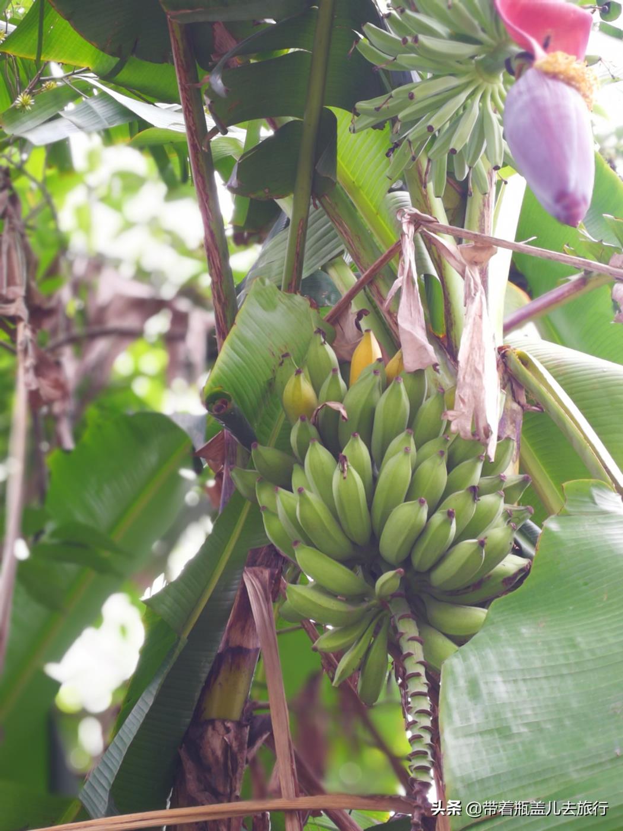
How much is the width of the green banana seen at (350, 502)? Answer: Roughly 0.04 m.
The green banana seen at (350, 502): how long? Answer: Roughly 0.11 m.
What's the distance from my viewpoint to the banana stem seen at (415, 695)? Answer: Roughly 1.29 m.
